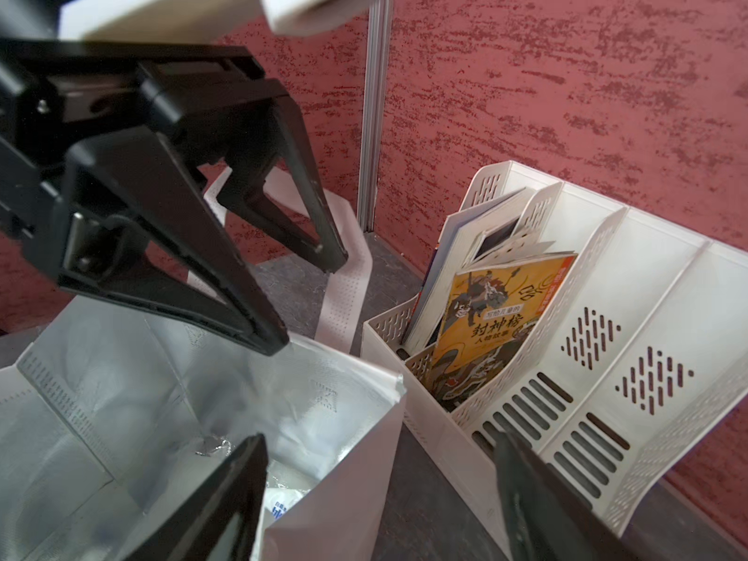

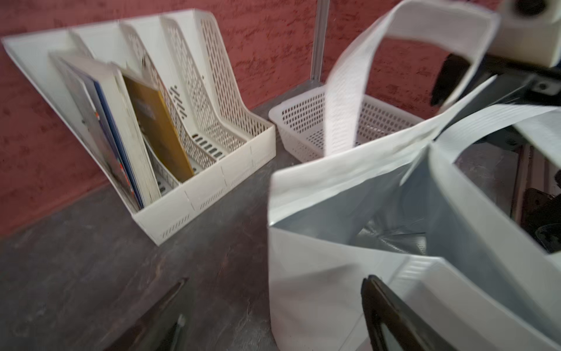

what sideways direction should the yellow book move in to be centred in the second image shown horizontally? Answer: Right
